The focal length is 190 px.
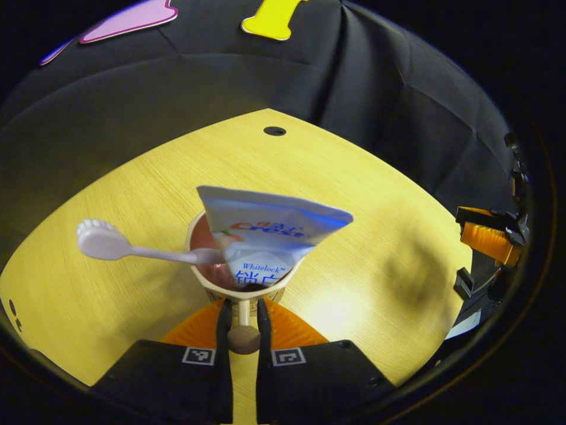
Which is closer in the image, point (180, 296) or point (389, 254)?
point (180, 296)

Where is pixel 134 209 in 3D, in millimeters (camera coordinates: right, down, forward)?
(-268, -7, 265)

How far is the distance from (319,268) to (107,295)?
355mm

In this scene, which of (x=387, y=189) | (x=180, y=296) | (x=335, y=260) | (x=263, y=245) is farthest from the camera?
(x=387, y=189)

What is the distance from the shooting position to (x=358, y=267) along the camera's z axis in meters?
0.300

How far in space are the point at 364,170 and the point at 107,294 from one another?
64.0 cm

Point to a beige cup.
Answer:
(208, 282)

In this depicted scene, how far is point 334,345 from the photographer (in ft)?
0.216

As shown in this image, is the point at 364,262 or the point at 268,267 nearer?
the point at 268,267

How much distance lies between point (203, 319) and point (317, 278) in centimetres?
21.6

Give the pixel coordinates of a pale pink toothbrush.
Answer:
[105,242]

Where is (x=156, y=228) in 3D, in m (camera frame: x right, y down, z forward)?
(-0.205, 0.030, 0.256)

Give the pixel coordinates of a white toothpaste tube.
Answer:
[270, 233]

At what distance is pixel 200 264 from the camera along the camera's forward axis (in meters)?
0.111

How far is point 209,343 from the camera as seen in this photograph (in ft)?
0.209

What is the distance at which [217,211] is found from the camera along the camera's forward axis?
0.070 meters

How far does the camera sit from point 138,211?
265 millimetres

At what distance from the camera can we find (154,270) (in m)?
0.221

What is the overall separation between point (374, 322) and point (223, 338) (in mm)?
289

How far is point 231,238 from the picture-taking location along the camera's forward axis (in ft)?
0.271
